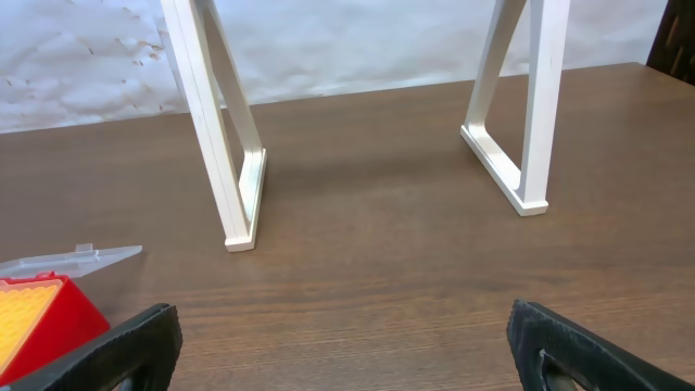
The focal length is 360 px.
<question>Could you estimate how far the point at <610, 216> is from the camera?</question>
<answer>Its depth is about 34.1cm.</answer>
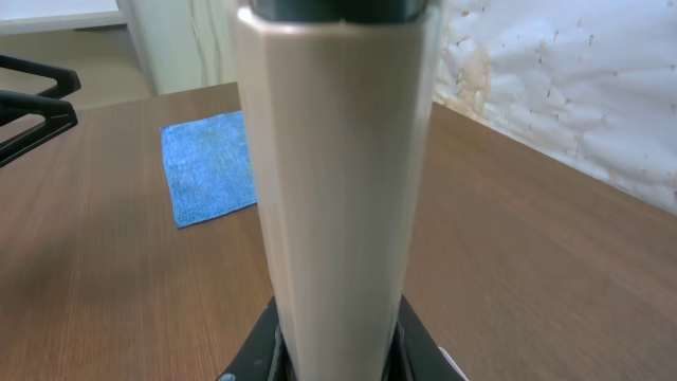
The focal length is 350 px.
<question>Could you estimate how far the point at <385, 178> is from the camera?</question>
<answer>Its depth is about 4.9cm.</answer>
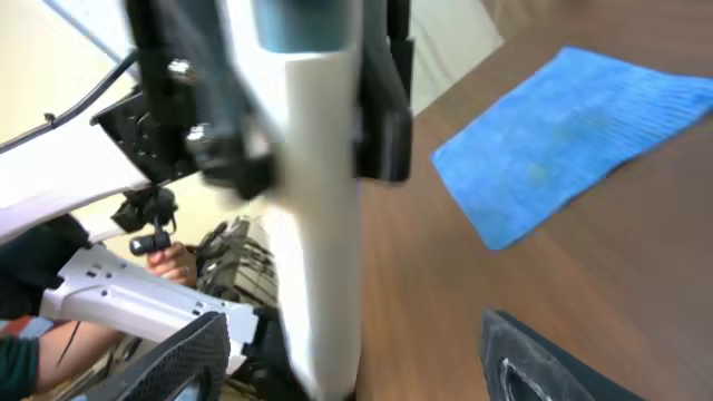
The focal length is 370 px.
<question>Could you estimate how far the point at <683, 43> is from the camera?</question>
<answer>Its depth is about 47.4cm.</answer>
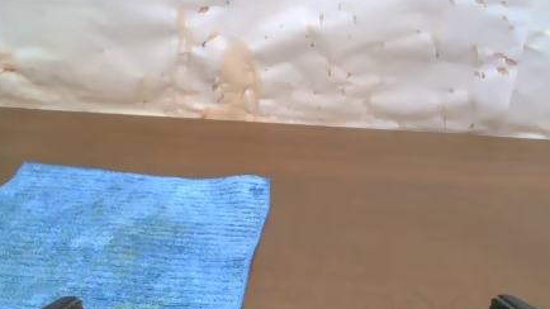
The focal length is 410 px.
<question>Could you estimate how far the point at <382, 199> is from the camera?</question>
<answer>Its depth is about 45.0cm.</answer>
